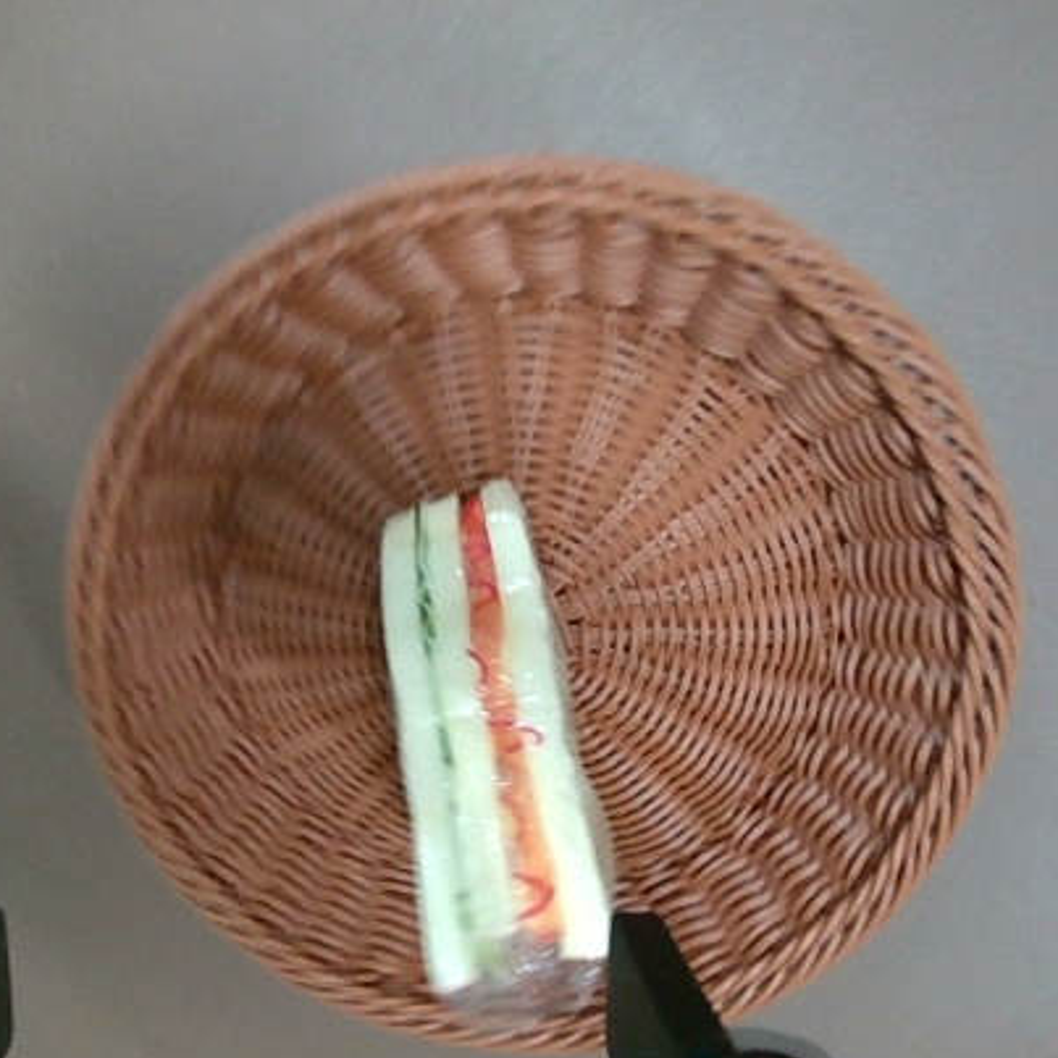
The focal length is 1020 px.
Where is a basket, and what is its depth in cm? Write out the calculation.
Pixel: (203, 484)
Edge pixels: (88, 715), (1002, 497)
Span in pixels = sqrt((1002 - 88)**2 + (715 - 497)**2) = 940 px
True span ~ 29.2 cm
Distance from the camera = focal length * true span / span in pixels = 1020 * 29.2 / 940 = 31.7 cm
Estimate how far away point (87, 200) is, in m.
0.347
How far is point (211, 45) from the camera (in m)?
0.328
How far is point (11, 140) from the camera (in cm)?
34.5
